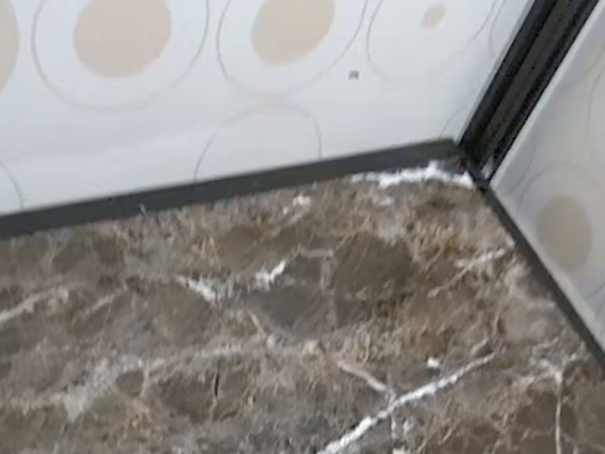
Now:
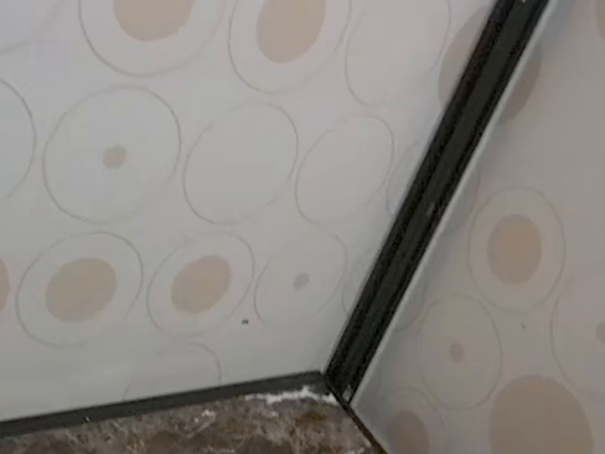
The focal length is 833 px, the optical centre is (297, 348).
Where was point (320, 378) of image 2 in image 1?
[453, 151]
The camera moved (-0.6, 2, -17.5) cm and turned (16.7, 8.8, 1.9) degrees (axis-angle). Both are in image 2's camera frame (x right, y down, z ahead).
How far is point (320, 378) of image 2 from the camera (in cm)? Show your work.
Same point in image 1: (453, 151)
Lens distortion: small, but non-square pixels can throw off triangulation
Estimated depth ≈ 87.1 cm
